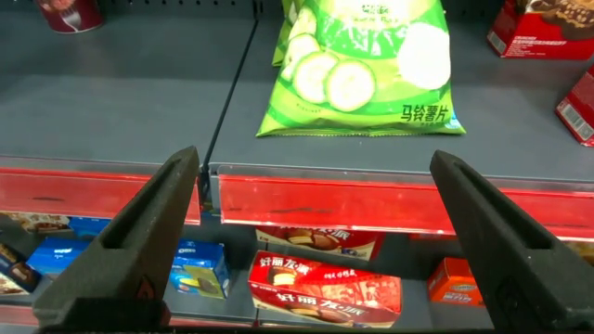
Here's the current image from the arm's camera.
I'd like to know the distance between pixel (28, 38) and pixel (584, 209). Measure in cm. Roughly is fine. 60cm.
Depth reading at pixel (28, 38) (cm)? Roughly is fine. 37cm.
Estimate the true distance between pixel (545, 98) and pixel (97, 265). Measure in cm. Roughly is fine. 37cm.
What's the distance from my viewpoint to pixel (527, 145) (cm)? Roughly is fine. 25cm.
How far does the camera sit from pixel (211, 274) (cm)? Roughly is fine. 47cm.
Find the depth of pixel (556, 145). Measure in cm. Roughly is fine. 25cm.
